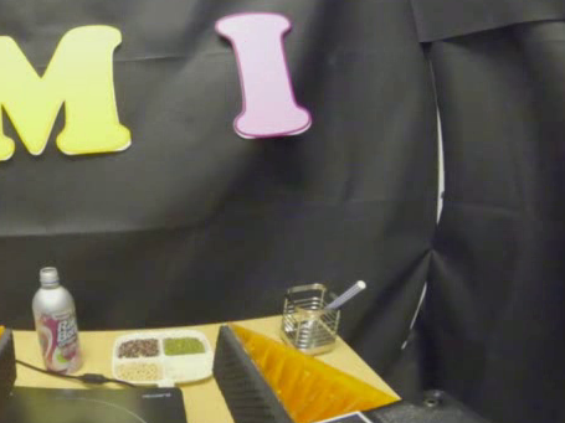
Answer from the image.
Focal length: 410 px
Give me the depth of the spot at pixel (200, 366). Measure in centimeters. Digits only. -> 58.1
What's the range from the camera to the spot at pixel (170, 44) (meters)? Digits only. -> 0.775
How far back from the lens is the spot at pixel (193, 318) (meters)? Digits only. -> 0.877
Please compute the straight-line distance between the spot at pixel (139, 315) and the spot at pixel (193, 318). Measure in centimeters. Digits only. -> 12.3
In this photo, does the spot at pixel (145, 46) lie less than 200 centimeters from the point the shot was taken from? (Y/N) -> Y
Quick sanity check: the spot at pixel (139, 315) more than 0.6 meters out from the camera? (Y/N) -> Y
